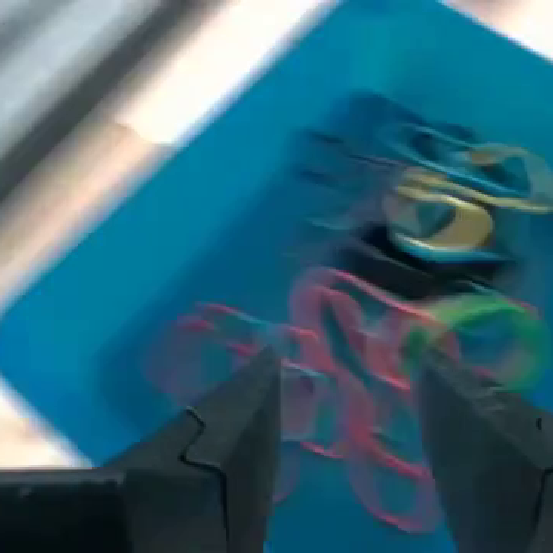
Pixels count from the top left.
Gripper needs to go left or right to reach the teal bin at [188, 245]? Reply in plain English.
The teal bin? left.
From the tips of the fingers, how far forward along the approach axis is the teal bin, in m? Reply in plain English.
Roughly 0.148 m.
